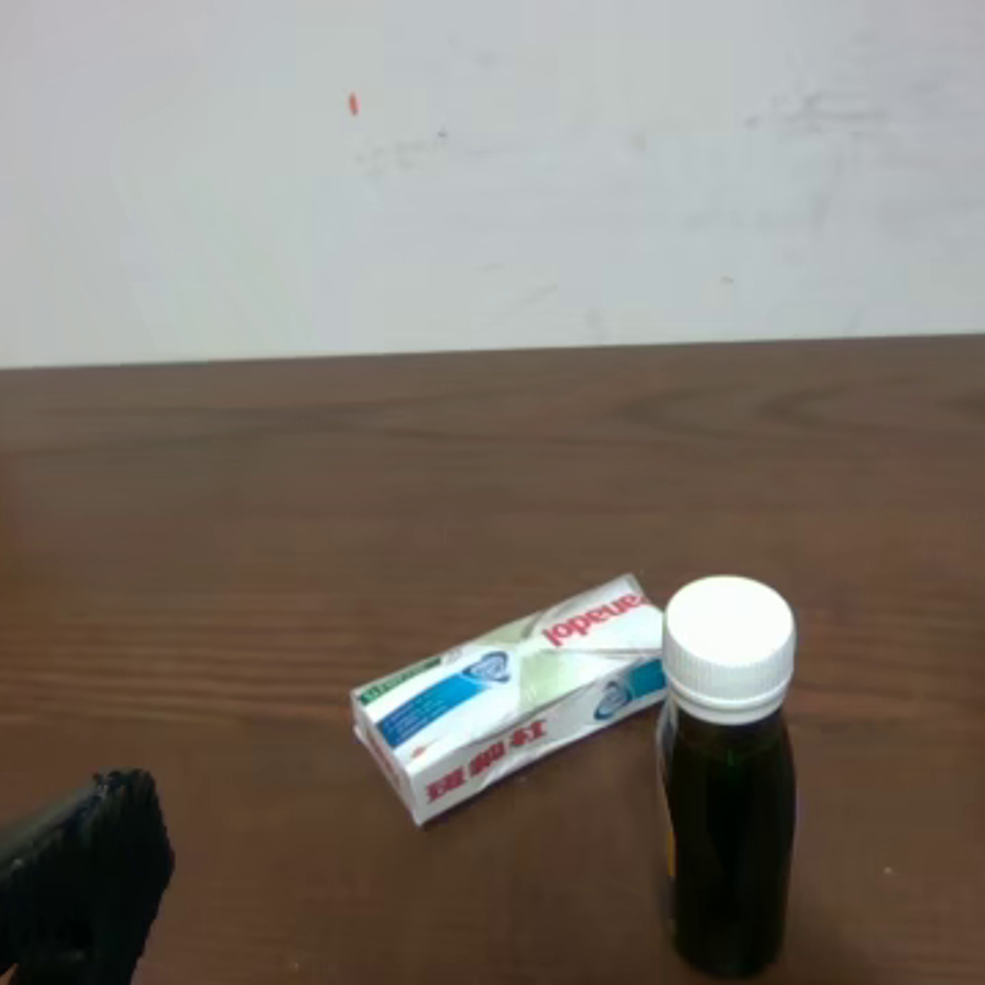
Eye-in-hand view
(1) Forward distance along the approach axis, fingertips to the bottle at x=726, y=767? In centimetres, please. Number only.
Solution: 8.4
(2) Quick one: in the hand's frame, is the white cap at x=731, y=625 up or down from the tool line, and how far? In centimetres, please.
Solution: down by 4.1
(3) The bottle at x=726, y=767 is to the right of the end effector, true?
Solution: yes
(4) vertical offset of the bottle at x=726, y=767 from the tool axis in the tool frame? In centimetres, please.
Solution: down by 7.3
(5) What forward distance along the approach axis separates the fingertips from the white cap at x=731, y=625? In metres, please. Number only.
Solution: 0.094
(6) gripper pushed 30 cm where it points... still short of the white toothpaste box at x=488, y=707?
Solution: no
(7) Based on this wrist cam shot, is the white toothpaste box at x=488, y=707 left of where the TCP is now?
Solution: yes
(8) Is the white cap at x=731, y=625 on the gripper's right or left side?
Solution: right
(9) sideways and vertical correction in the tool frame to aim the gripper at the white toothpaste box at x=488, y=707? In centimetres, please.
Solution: left by 2.5, down by 11.9
